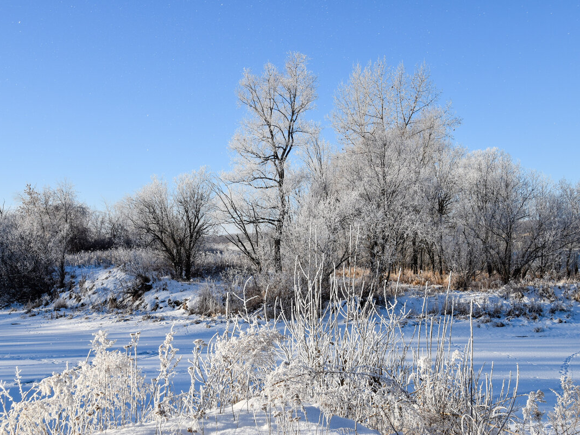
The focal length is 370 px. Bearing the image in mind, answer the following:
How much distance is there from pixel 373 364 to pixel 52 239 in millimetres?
15193

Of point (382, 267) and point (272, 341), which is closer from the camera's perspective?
point (272, 341)

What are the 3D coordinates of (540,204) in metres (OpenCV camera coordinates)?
(11.00, -0.58, 16.43)

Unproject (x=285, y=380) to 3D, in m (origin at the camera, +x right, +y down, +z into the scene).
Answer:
(-0.03, 0.94, 2.14)

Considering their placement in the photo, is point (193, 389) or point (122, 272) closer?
point (193, 389)

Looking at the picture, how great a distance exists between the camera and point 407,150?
17293mm

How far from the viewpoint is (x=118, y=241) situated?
2405 centimetres

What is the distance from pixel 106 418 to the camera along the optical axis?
2.40m

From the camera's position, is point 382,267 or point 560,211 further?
point 560,211

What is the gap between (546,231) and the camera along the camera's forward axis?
15125 millimetres

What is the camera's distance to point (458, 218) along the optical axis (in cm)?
1817

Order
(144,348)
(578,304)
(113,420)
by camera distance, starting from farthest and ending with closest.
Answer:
(578,304)
(144,348)
(113,420)

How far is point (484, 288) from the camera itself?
512 inches

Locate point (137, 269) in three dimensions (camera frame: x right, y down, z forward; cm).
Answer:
(-531, 181, 1294)

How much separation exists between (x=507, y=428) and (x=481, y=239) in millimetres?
16190

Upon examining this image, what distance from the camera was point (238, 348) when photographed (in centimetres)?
263

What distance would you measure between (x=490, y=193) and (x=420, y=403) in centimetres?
1923

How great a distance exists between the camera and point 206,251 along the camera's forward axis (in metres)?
17.5

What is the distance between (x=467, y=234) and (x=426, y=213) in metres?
2.73

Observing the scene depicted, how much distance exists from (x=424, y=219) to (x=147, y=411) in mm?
14121

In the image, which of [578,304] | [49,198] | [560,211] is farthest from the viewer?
[49,198]

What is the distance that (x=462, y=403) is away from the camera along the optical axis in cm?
261

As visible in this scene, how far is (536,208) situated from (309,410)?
1762 cm
